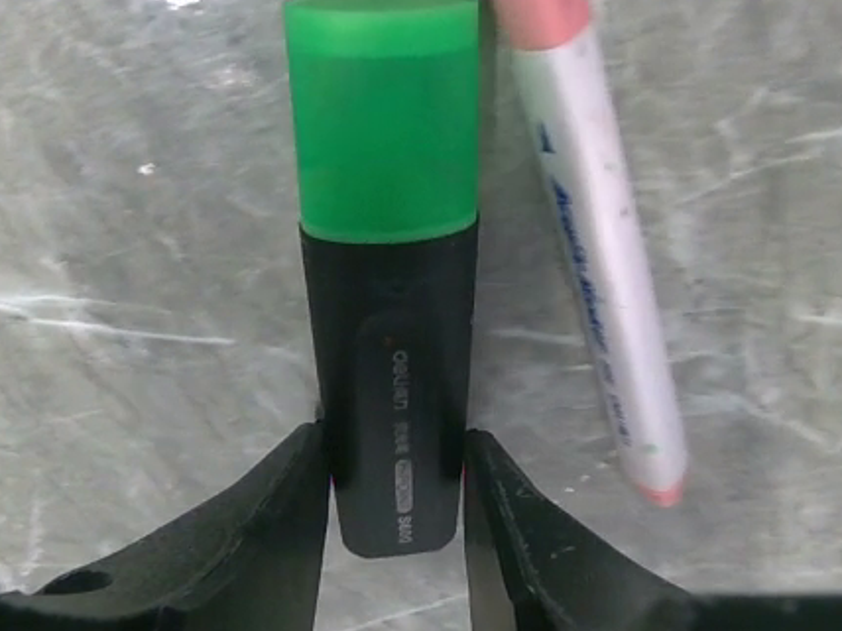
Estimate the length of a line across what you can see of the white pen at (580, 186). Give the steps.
Real span ~ 1.1 cm
Edges: (552, 194), (626, 175)
Span in pixels = sqrt((626 - 552)**2 + (194 - 175)**2) = 76 px
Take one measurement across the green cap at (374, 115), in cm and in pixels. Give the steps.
Real span ~ 2.5 cm
Edges: (293, 118), (476, 112)
Span in pixels = sqrt((476 - 293)**2 + (118 - 112)**2) = 183 px
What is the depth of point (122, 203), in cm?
12.7
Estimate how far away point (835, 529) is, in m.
0.17
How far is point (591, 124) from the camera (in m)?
0.11
